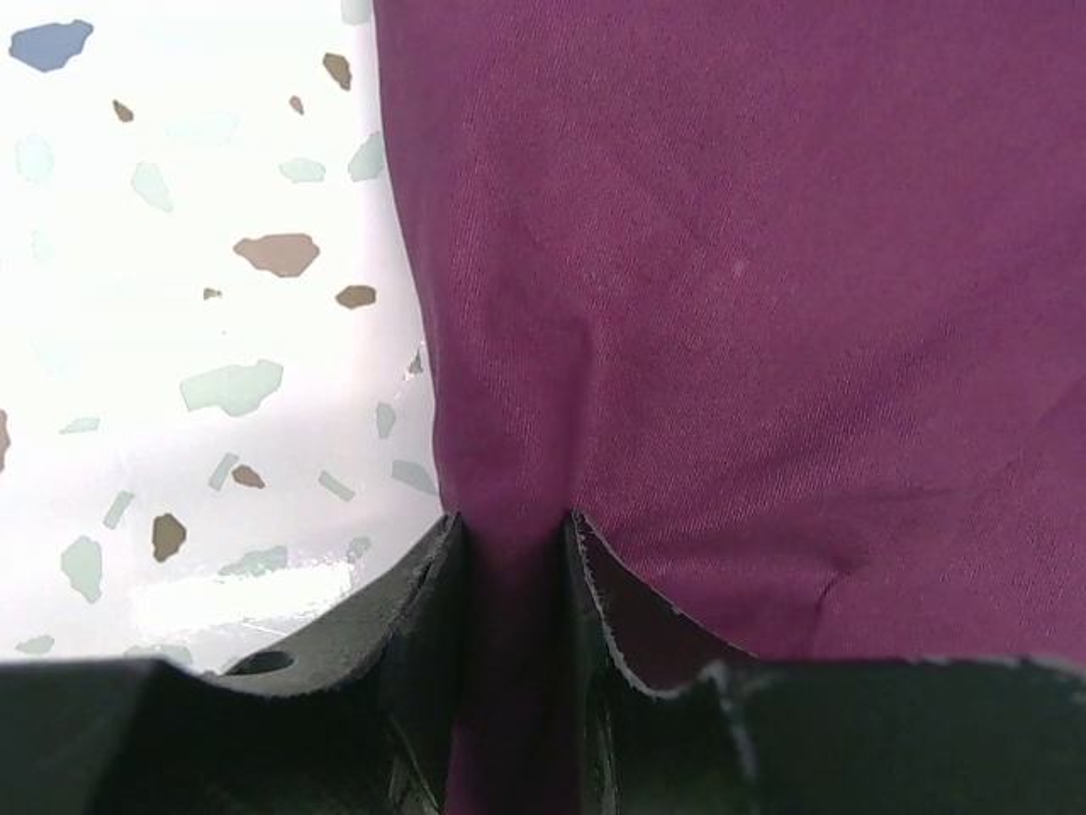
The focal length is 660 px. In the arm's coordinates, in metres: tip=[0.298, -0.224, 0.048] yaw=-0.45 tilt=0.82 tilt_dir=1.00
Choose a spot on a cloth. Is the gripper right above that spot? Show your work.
Cloth: pixel (764, 255)
Spot straight below the gripper: (517, 522)
Offset right in the image: about 0.062 m
Offset up in the image: about 0.063 m
Image right, in the arm's axes = (cos(yaw), sin(yaw)) = (cos(-0.45), sin(-0.45)) = (0.900, -0.435)
Image up, in the arm's axes = (-sin(yaw), cos(yaw)) = (0.435, 0.900)
Move = offset right * image right + offset up * image up = 0.062 * (0.900, -0.435) + 0.063 * (0.435, 0.900) = (0.083, 0.030) m
New position = tip + move = (0.298, -0.224) + (0.083, 0.030) = (0.381, -0.194) m
Length of the move = sqrt(0.083^2 + 0.030^2) = 0.088 m
Lined up (within 0.02 m)? 0.088 >= 0.02, so no
